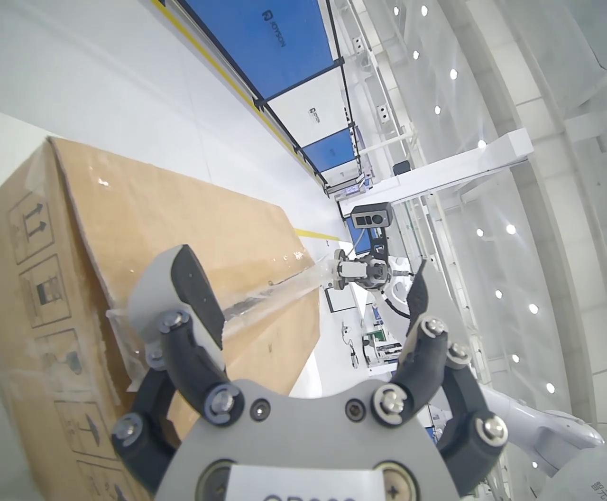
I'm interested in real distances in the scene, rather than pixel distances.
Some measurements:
The distance from the spot at (x=153, y=298) to the spot at (x=444, y=234) is 7.7 metres.
The depth of the spot at (x=459, y=178) is 4.9 metres.
Of the spot at (x=226, y=395) and the spot at (x=297, y=208), the lower depth value goes to the spot at (x=226, y=395).
The distance from the camera to the spot at (x=484, y=82) comes out to 4.5 metres.
Comparing the spot at (x=541, y=95) with the spot at (x=153, y=298), the nearer to the camera is the spot at (x=153, y=298).
Along the camera's viewing axis, the spot at (x=444, y=234) is 6.6 metres out.
Taking depth into account, the spot at (x=226, y=395) and the spot at (x=297, y=208) are 3.2 metres apart.
